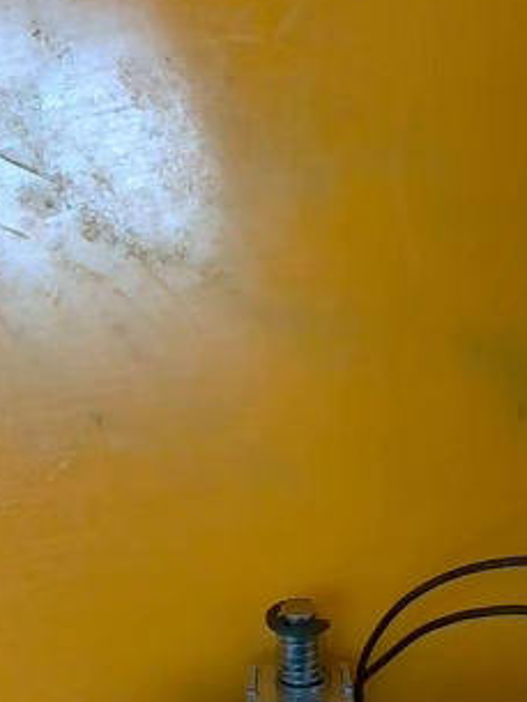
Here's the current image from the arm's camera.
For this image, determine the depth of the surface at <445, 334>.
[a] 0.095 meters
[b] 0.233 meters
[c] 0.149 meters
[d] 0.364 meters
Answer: a
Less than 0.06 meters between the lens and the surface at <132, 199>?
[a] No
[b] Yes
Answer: a
